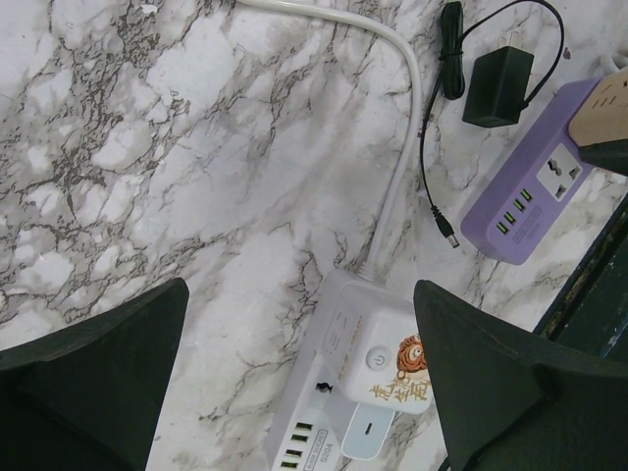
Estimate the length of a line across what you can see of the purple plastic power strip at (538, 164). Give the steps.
Physical span ≈ 5.6 cm
Edge pixels: (516, 148), (574, 191)
Span in the image = √((574 − 516)² + (191 − 148)²) = 72 px
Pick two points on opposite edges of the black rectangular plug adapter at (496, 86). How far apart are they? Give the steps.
Physical span ≈ 3.9 cm
Edge pixels: (471, 81), (525, 93)
Span in the image = √((525 − 471)² + (93 − 81)²) = 55 px
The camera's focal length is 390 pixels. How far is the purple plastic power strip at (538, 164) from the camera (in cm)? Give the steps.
Depth = focal length × physical span ÷ span in the image = 390 × 5.6 ÷ 72 = 30.3 cm
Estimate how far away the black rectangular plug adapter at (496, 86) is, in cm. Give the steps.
Depth = focal length × physical span ÷ span in the image = 390 × 3.9 ÷ 55 = 27.7 cm
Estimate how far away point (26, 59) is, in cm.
21.9
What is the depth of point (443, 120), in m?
0.295
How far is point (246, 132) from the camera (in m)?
0.259
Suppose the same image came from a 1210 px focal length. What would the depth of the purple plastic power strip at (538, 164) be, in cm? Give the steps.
Depth = focal length × physical span ÷ span in the image = 1210 × 5.6 ÷ 72 = 94.1 cm
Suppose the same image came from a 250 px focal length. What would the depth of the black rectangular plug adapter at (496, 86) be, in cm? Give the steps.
Depth = focal length × physical span ÷ span in the image = 250 × 3.9 ÷ 55 = 17.7 cm
